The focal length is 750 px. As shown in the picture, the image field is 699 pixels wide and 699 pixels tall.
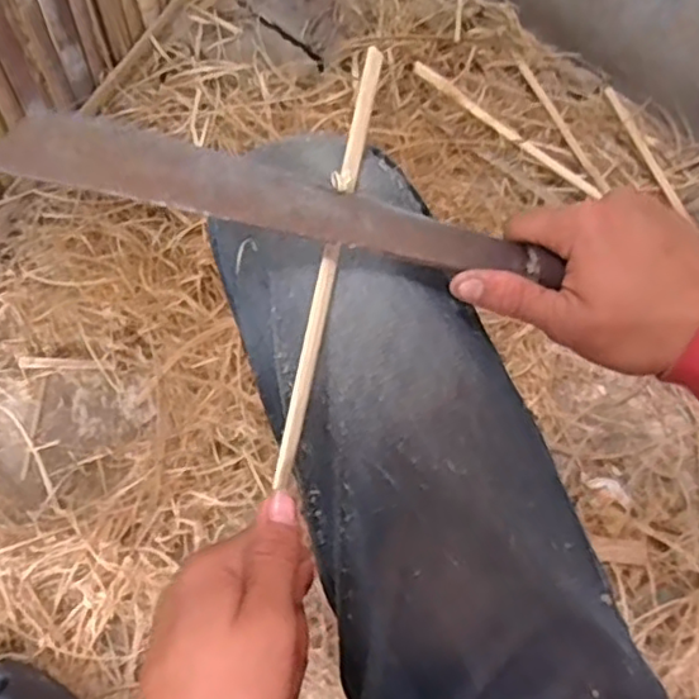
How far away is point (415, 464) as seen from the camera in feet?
1.26

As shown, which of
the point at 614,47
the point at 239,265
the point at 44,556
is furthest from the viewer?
the point at 614,47

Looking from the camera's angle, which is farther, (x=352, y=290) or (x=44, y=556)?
(x=44, y=556)

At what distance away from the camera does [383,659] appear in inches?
16.67

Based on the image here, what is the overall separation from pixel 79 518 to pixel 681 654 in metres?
0.61

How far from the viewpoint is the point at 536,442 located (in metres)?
0.42

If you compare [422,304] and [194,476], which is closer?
[422,304]

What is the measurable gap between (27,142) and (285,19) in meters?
0.87

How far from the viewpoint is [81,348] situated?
0.86 meters

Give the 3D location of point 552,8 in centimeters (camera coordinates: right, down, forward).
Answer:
(30.8, -51.9, 114.6)

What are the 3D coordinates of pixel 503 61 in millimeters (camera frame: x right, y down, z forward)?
(228, -429, 1121)

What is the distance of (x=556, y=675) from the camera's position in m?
0.38

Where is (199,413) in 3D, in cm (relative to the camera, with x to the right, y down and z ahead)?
(-16.0, 6.8, 80.1)

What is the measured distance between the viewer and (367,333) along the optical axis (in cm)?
39.0

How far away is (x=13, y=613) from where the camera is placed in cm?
74.4

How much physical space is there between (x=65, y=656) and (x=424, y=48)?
92.1cm

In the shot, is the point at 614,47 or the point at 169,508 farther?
the point at 614,47

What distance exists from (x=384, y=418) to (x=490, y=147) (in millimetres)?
746

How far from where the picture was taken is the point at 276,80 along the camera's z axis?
101.9cm

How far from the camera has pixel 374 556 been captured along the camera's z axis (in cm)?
41.4

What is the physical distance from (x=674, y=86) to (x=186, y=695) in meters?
1.09

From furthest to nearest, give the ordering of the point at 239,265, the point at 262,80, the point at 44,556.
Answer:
the point at 262,80, the point at 44,556, the point at 239,265

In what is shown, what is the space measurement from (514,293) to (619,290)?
50 mm
